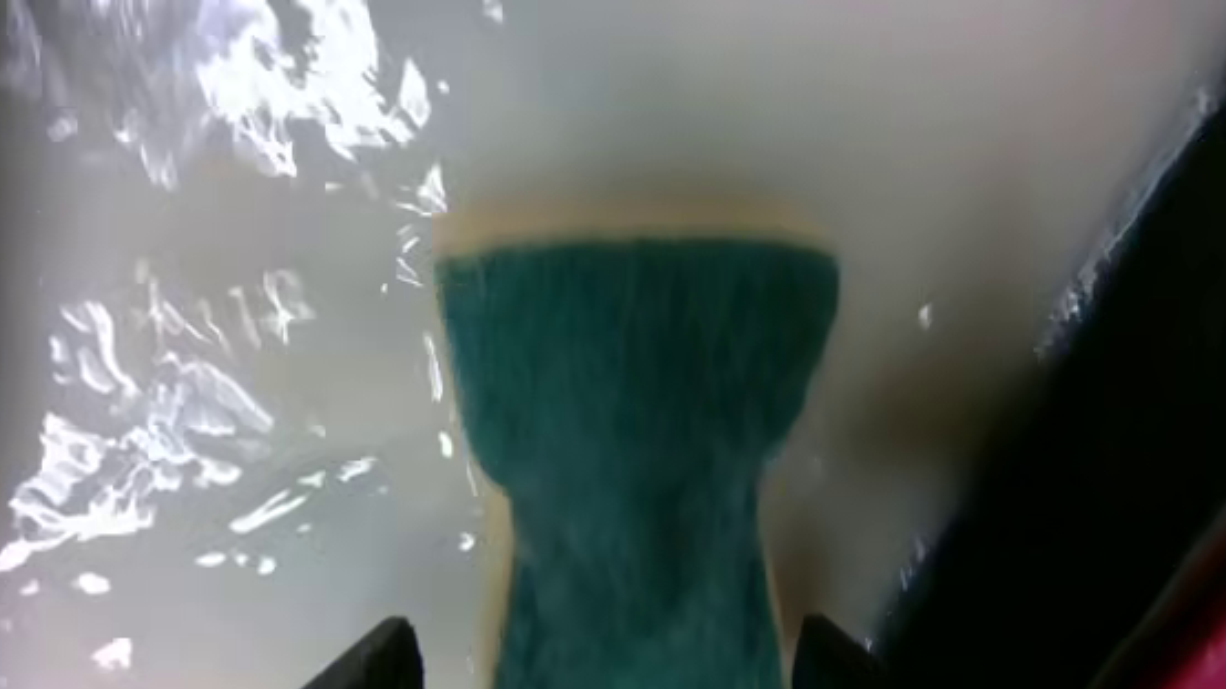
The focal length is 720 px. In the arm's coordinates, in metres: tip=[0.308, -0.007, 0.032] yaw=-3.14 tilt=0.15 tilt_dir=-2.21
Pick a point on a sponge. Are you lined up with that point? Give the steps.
Sponge: pixel (640, 320)
Going straight down, the gripper lands at: (597, 599)
Gap right in the picture ≈ 0.006 m
Gap up in the picture ≈ 0.041 m
Picture right, in the arm's axes = (cos(yaw), sin(yaw)) = (cos(-3.14), sin(-3.14)) = (-1.000, -0.002)
Picture up, in the arm's axes = (-sin(yaw), cos(yaw)) = (0.002, -1.000)
Move = gap right * picture right + gap up * picture up = 0.006 * (-1.000, -0.002) + 0.041 * (0.002, -1.000) = (-0.006, -0.041) m
Target = tip + move = (0.308, -0.007) + (-0.006, -0.041) = (0.302, -0.048) m
Length of the move = sqrt((-0.006)^2 + (-0.041)^2) = 0.041 m
Lined up (within 0.02 m)? 0.041 >= 0.02, so no
